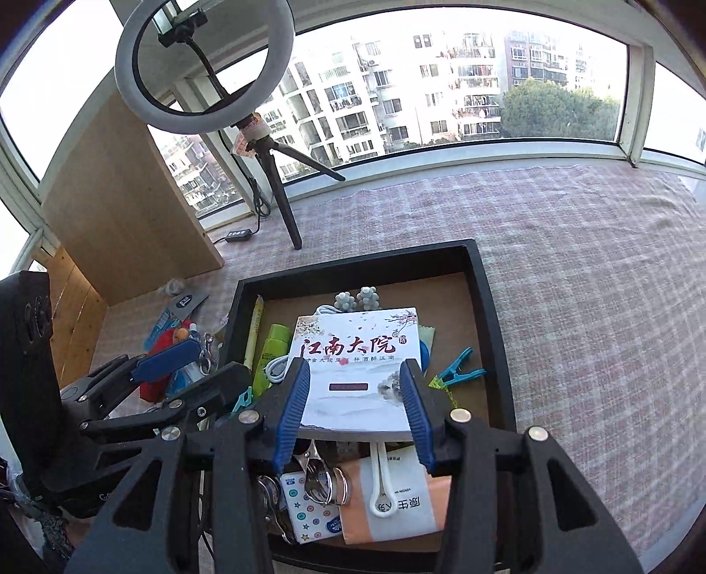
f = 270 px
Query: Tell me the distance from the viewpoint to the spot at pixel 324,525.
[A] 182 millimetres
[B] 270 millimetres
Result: A
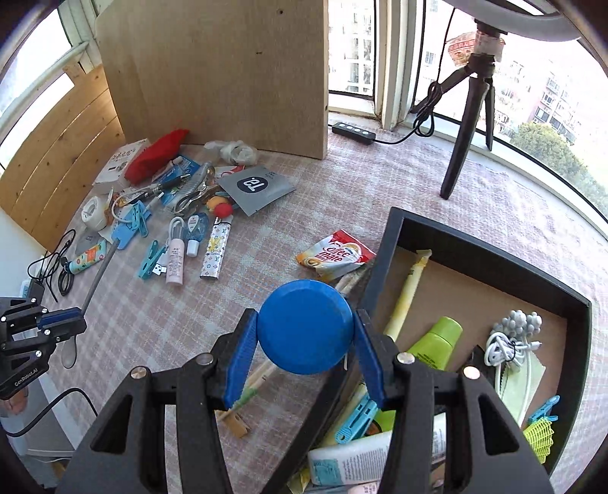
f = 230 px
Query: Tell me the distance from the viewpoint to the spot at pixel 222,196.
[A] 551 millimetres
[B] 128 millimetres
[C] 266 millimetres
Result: C
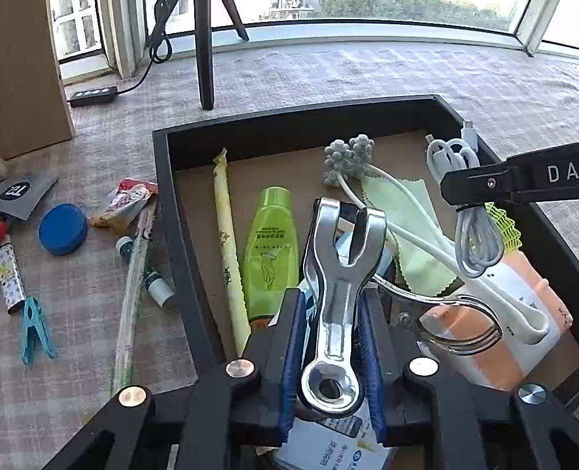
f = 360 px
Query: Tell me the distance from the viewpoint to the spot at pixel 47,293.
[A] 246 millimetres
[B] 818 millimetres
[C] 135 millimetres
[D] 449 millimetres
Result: A
